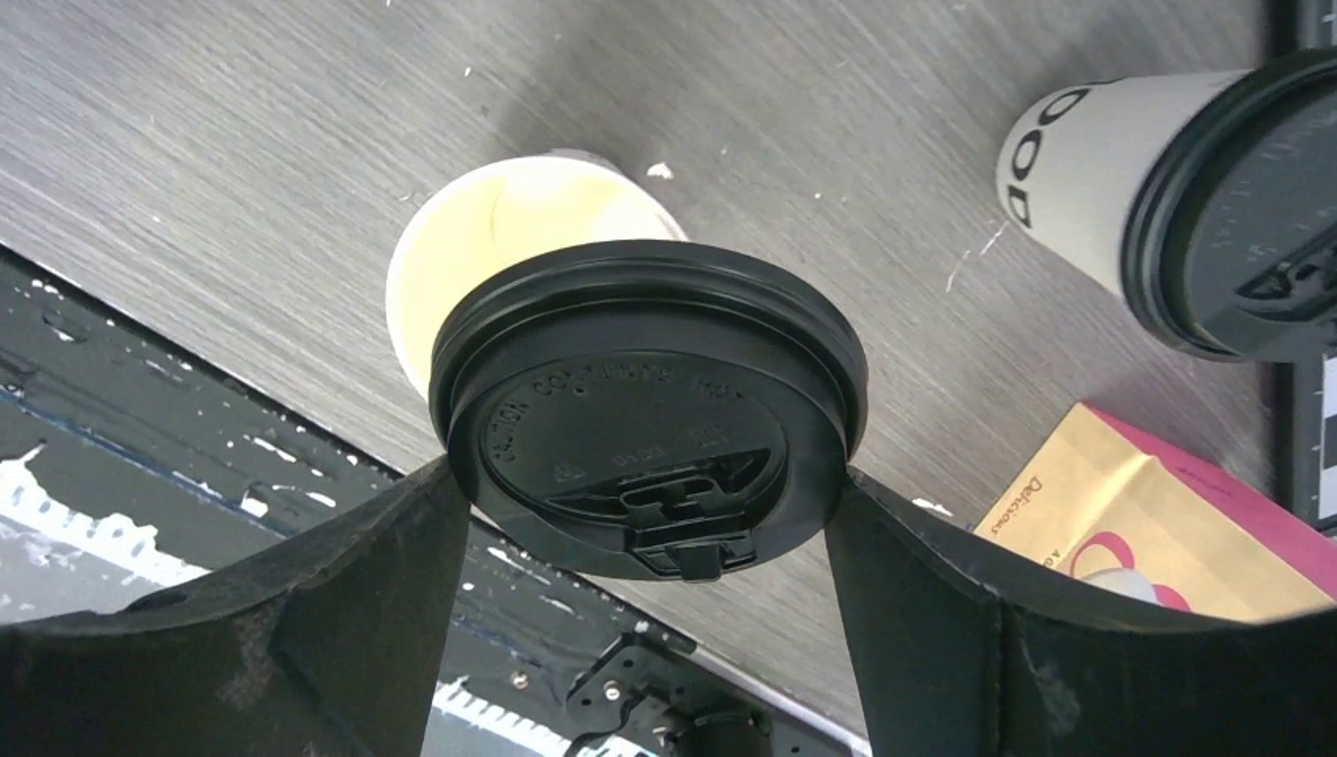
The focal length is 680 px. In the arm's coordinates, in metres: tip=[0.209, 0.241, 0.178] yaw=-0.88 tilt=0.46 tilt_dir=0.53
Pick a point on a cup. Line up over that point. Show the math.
Cup: pixel (1167, 172)
Going straight down, the gripper lands at: (646, 469)
Offset right in the image ≈ 0.149 m
Offset up in the image ≈ 0.056 m
Image right, in the arm's axes = (cos(yaw), sin(yaw)) = (cos(-0.88), sin(-0.88)) = (0.637, -0.771)
Image up, in the arm's axes = (-sin(yaw), cos(yaw)) = (0.771, 0.637)
Move = offset right · image right + offset up · image up = 0.149 · (0.637, -0.771) + 0.056 · (0.771, 0.637) = (0.138, -0.079) m
New position = tip + move = (0.209, 0.241) + (0.138, -0.079) = (0.347, 0.162) m
Distance to move = √(0.138² + (-0.079)²) = 0.159 m
Lined up before moving (within 0.02 m)? 0.159 ≥ 0.02, so no
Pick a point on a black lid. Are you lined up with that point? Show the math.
Black lid: pixel (647, 398)
Going straight down, the gripper lands at: (646, 469)
Offset right in the image ≈ -0.001 m
Offset up in the image ≈ 0.027 m
Image right, in the arm's axes = (cos(yaw), sin(yaw)) = (cos(-0.88), sin(-0.88)) = (0.637, -0.771)
Image up, in the arm's axes = (-sin(yaw), cos(yaw)) = (0.771, 0.637)
Move = offset right · image right + offset up · image up = -0.001 · (0.637, -0.771) + 0.027 · (0.771, 0.637) = (0.020, 0.018) m
New position = tip + move = (0.209, 0.241) + (0.020, 0.018) = (0.229, 0.259) m
Distance to move = √(0.020² + 0.018²) = 0.027 m
Lined up (within 0.02 m)? 0.027 ≥ 0.02, so no
